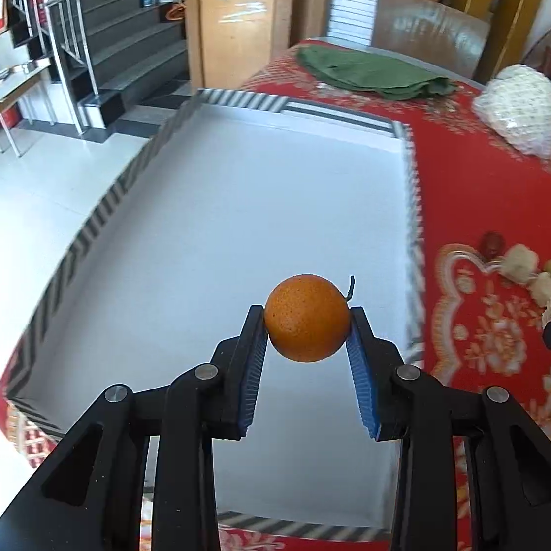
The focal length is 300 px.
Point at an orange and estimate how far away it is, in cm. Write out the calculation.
Position in the image: (307, 314)
Edge pixels: (292, 276), (322, 359)
Size in pixels = √((322 - 292)² + (359 - 276)²) = 88 px
Physical size ≈ 3.2 cm
Depth = focal length × physical size / size in pixels = 300 × 3.2 / 88 = 10.9 cm
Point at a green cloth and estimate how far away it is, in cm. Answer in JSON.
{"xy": [395, 79], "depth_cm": 38.5}
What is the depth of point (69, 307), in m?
0.155
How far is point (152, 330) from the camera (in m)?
0.168
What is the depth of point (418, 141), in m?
0.330
